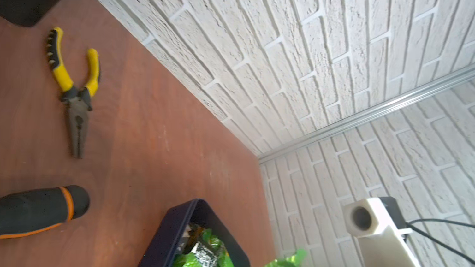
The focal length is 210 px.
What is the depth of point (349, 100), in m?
0.72
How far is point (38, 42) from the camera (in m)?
0.26
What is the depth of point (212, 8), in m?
0.44
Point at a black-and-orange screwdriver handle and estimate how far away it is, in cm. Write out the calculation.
Position in the image: (25, 213)
Endpoints: (9, 195), (17, 237)
Size in the image = sqrt((17 - 9)^2 + (237 - 195)^2) = 43 px
Physical size: about 3.2 cm
Depth = focal length * physical size / size in the image = 210 * 3.2 / 43 = 15.6 cm
